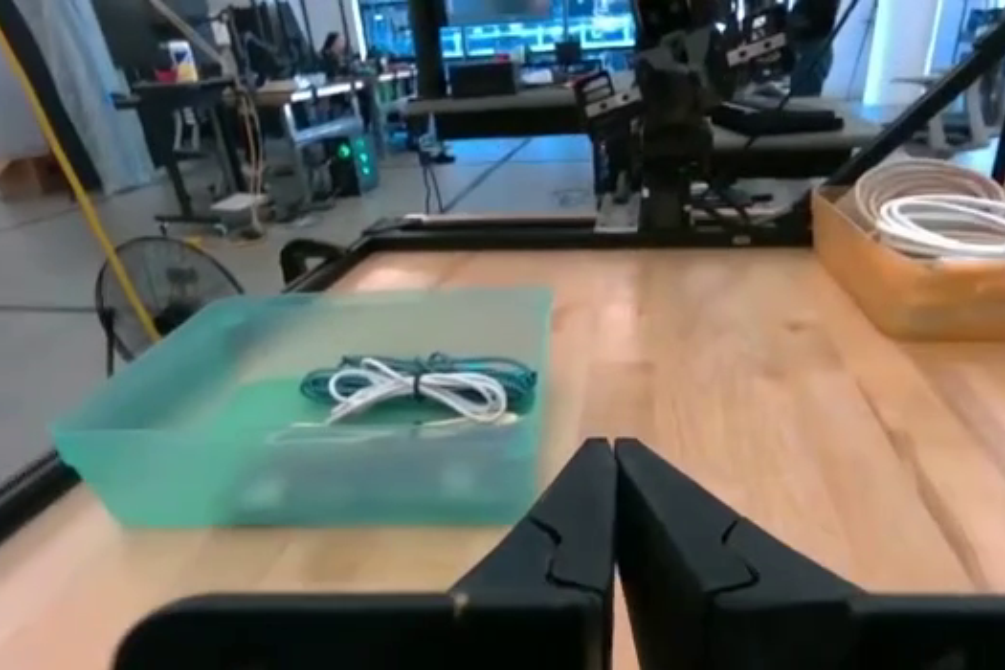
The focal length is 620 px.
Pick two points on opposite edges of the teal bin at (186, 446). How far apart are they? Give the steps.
Real span ≈ 26.4 cm
Opposite edges: (77, 411), (542, 406)
Span in pixels = √((542 − 77)² + (411 − 406)²) = 465 px
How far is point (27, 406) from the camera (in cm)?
231.8
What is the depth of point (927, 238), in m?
0.480
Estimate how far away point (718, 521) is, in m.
0.073
